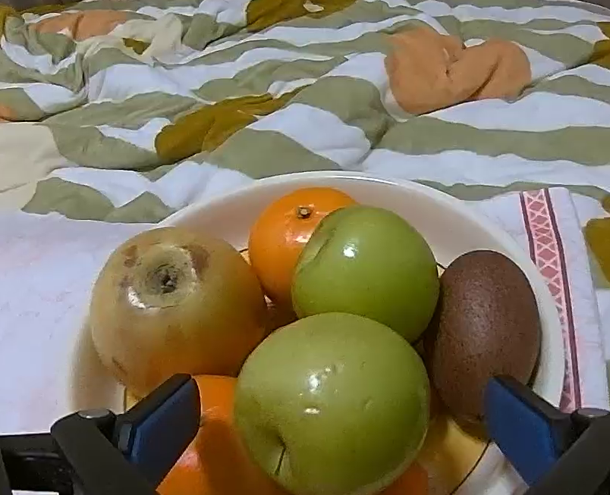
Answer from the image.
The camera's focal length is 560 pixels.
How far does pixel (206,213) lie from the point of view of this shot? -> 283 millimeters
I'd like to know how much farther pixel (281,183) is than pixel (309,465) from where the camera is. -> 153 millimeters
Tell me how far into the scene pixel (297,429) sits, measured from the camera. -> 134 millimeters
